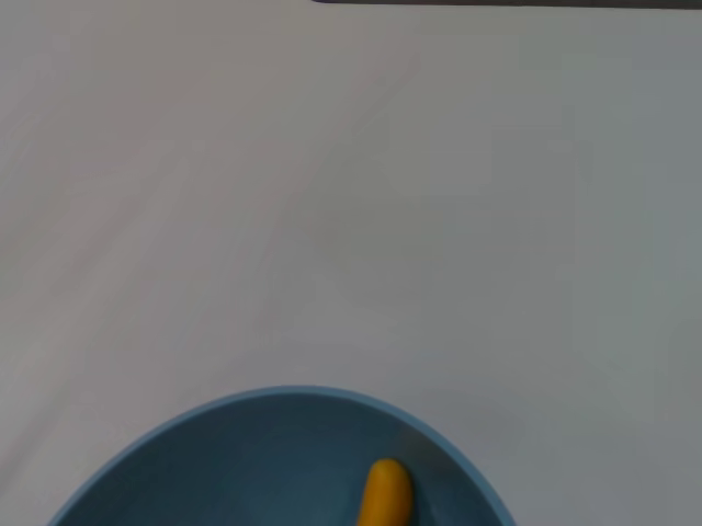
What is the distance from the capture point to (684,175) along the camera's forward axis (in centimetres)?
31.1

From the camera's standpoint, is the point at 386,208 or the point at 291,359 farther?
the point at 386,208

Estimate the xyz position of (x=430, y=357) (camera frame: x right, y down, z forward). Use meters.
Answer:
(0.031, 0.040, 0.283)

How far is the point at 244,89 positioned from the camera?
1.472 ft

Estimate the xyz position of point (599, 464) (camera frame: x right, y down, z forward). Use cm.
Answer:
(8.6, 7.1, 23.9)

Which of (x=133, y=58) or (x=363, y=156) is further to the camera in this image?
(x=133, y=58)

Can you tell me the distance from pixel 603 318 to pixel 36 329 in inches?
11.03

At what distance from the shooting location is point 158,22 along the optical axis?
53.7 cm

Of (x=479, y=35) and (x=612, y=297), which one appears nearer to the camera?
(x=612, y=297)

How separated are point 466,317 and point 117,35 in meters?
0.406

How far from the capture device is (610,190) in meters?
0.317

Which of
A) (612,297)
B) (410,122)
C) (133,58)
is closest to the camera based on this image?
(612,297)

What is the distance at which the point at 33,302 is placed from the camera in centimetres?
36.4

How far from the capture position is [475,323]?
28.9 cm

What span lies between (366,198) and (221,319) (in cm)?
9.9

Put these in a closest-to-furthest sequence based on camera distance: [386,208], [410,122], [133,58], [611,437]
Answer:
[611,437] → [386,208] → [410,122] → [133,58]

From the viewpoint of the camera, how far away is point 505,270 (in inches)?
11.91

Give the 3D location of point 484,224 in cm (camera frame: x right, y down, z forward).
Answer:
(6.1, -2.0, 32.3)

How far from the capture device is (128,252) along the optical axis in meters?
0.372

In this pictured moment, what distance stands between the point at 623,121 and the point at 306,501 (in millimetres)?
244

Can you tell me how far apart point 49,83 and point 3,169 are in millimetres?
97

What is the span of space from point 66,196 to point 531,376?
12.12 inches

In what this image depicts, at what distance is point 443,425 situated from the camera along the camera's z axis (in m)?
0.262
